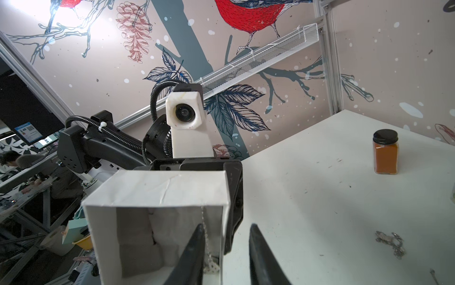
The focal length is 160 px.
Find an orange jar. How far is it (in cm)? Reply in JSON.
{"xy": [384, 137], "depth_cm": 37.7}
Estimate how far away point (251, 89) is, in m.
0.688
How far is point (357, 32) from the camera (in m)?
0.538
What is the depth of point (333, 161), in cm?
51.8
